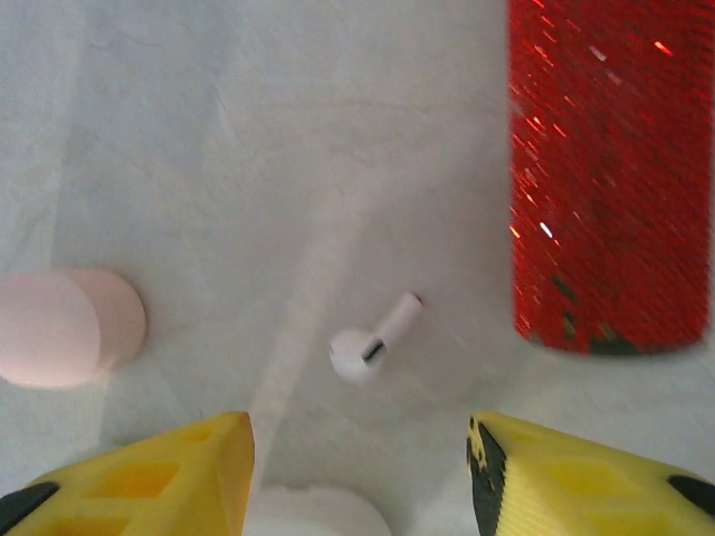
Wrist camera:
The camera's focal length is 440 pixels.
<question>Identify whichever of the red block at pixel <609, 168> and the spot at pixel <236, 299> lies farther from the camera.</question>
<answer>the spot at pixel <236, 299></answer>
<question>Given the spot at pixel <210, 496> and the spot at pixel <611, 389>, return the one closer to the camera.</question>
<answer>the spot at pixel <210, 496></answer>
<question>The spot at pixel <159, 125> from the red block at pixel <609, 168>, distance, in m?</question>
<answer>0.141 m</answer>
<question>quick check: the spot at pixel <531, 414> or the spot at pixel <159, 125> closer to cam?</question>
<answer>the spot at pixel <531, 414></answer>
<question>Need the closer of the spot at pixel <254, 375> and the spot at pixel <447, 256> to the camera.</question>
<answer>the spot at pixel <447, 256></answer>
